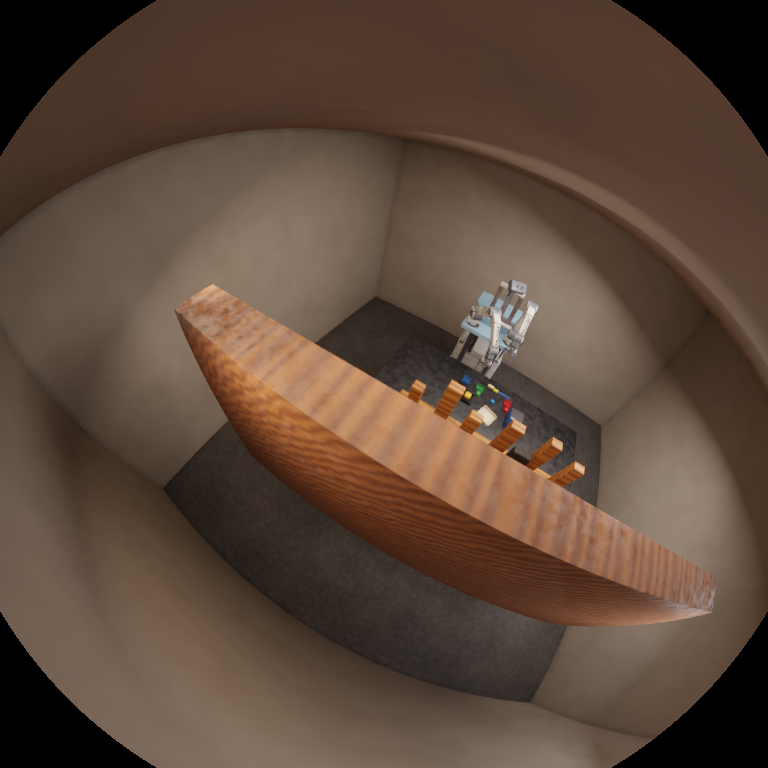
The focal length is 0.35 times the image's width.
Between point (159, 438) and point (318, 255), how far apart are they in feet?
7.372

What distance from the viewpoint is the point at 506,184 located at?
6.966 ft

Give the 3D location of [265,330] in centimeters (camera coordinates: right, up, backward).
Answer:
(-31.9, 14.4, -66.7)

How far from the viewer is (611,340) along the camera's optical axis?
248.2 cm

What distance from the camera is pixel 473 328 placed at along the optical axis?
2.213 metres

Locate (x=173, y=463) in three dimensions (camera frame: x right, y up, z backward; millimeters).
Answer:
(-1966, -743, -1897)

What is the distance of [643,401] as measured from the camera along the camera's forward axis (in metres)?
2.374

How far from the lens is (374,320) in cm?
375.5

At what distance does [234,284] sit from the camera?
5.680ft

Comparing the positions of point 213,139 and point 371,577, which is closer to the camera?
point 213,139

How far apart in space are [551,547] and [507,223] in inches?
122.67

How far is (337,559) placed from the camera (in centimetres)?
185.7

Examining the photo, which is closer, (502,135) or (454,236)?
(502,135)

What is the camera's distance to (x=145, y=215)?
828mm

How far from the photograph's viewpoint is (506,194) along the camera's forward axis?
220.3cm

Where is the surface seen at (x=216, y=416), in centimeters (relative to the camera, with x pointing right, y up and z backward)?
(-162.6, -31.5, -225.1)

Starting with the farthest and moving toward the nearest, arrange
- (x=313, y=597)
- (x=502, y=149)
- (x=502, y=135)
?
(x=313, y=597) → (x=502, y=149) → (x=502, y=135)

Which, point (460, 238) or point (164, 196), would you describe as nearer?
point (164, 196)

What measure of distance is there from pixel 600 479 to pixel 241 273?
4.588 m

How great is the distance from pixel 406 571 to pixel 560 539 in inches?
74.97

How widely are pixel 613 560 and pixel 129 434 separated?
2.644 metres

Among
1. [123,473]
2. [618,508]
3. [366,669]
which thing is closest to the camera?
[366,669]

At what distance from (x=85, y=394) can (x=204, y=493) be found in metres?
1.411
